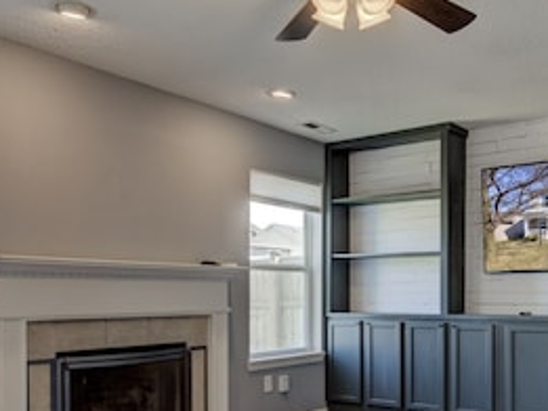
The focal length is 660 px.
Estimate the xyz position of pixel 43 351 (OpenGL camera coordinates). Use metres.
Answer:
(-1.27, -0.82, -3.74)

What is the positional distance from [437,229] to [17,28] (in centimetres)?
348

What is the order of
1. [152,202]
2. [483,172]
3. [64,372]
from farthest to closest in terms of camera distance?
[483,172]
[152,202]
[64,372]

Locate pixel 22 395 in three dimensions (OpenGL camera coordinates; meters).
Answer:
(-1.34, -1.03, -3.60)

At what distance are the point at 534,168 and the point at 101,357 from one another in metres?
3.48

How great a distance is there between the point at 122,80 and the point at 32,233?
1184 mm

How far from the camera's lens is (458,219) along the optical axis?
541 cm

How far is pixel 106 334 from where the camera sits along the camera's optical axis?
404cm

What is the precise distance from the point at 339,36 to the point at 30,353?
2.40 meters

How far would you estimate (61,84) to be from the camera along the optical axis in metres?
4.08

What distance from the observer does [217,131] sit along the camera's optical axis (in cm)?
504

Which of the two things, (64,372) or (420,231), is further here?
(420,231)

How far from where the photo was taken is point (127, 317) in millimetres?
4134

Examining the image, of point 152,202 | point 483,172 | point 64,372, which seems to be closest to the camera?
point 64,372

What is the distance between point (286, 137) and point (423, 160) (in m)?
1.21

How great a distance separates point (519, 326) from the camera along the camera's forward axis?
4.71 metres

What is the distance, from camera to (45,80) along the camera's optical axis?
4.01 meters

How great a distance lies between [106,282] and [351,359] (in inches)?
97.3

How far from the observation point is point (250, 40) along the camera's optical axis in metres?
3.72

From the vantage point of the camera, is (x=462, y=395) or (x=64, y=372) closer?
(x=64, y=372)

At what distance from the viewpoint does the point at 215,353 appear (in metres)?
4.66

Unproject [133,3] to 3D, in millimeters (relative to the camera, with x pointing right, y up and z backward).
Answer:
(-645, 937, -3322)

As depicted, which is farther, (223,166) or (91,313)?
(223,166)
